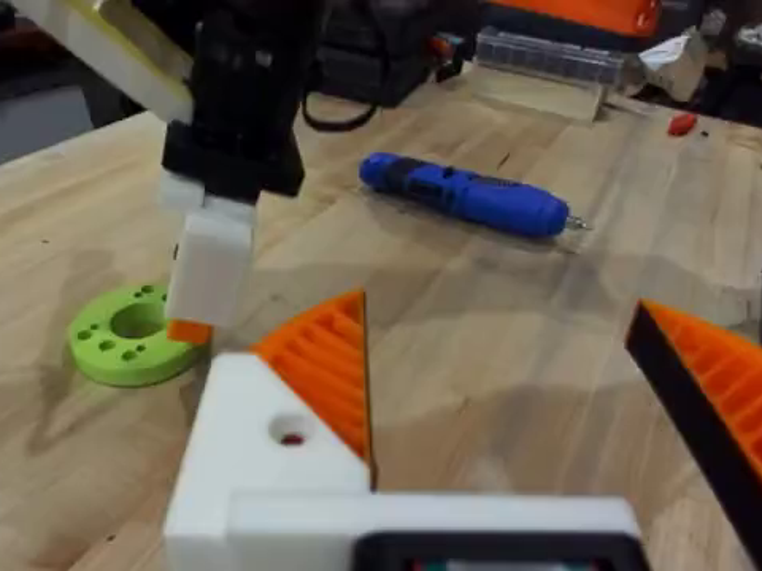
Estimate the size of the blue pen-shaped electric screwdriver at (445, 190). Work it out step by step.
Real span ≈ 23.1 cm
Edges: (361, 169), (588, 226)
Apparent span = √((588 - 361)² + (226 - 169)²) = 234 px
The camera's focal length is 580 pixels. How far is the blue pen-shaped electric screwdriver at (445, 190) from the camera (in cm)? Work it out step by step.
Distance from the camera = focal length × real span / apparent span = 580 × 23.1 / 234 = 57.3 cm
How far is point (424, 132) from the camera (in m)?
0.73
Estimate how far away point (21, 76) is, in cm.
139.7
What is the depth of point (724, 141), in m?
0.77
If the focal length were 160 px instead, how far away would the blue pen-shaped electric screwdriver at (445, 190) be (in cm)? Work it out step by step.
Distance from the camera = focal length × real span / apparent span = 160 × 23.1 / 234 = 15.8 cm
